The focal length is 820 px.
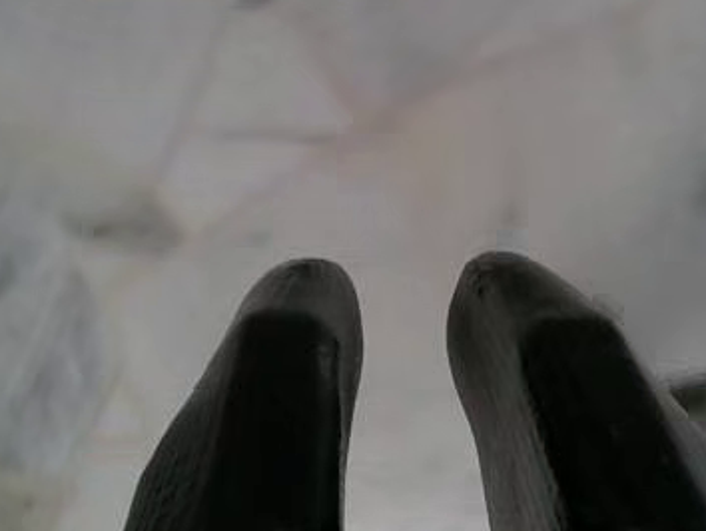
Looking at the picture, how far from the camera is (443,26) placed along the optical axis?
76.2 centimetres

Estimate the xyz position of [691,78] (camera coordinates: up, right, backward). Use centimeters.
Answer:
(15.8, 28.5, -67.3)

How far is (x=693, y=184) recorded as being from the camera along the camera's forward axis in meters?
0.663

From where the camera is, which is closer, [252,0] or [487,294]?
[487,294]

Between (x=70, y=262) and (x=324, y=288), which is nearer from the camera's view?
(x=324, y=288)

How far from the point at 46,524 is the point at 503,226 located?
540 mm

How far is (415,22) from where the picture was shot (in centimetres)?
76.6

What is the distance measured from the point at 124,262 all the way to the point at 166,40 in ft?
0.741

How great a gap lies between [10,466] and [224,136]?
400 millimetres

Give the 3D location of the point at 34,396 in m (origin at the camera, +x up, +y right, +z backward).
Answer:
(-0.132, -0.323, -0.815)

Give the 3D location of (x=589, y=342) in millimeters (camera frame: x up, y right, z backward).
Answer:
(-7, 21, -72)

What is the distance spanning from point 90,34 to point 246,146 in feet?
0.671

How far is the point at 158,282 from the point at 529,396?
75.2 centimetres

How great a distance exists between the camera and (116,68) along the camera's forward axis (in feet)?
2.631

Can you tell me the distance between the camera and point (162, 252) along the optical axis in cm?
79.1

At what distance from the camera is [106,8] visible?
2.636 feet

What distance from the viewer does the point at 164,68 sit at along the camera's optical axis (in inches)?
31.27

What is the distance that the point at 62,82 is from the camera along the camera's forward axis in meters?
0.812

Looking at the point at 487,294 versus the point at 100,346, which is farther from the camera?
the point at 100,346

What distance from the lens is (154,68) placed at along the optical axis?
0.796 metres

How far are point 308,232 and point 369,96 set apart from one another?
0.143 metres
